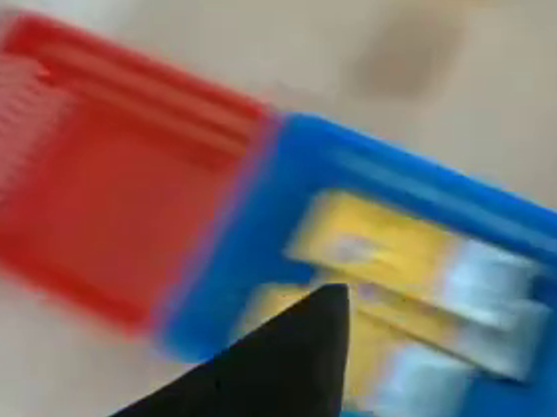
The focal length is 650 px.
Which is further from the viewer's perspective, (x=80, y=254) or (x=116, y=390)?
(x=80, y=254)

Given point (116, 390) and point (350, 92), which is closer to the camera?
point (116, 390)

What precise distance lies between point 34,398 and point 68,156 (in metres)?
0.124

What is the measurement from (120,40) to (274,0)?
0.092 m

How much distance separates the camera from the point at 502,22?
361 millimetres

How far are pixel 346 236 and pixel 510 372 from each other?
0.095 m

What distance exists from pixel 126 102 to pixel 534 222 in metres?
0.219

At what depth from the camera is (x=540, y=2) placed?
0.362 metres

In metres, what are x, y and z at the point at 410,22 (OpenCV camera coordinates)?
(0.078, -0.109, 0.372)

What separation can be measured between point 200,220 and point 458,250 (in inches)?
5.25

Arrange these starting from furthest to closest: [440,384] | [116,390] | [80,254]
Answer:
[80,254] > [116,390] > [440,384]

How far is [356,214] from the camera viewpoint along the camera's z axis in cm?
30.1

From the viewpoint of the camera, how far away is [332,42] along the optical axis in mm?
375

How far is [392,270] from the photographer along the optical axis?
0.939 ft

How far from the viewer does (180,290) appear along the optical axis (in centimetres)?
26.8

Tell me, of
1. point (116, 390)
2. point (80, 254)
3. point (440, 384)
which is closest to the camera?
point (440, 384)

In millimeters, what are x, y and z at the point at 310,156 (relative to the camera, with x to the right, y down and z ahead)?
(16, -24, 300)

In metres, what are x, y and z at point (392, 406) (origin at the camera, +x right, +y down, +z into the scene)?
(0.050, 0.086, 0.277)

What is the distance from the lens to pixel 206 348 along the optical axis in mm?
270

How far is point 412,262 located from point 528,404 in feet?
0.261

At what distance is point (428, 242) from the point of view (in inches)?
11.33

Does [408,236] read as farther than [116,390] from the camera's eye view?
No

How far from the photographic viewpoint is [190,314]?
270 mm
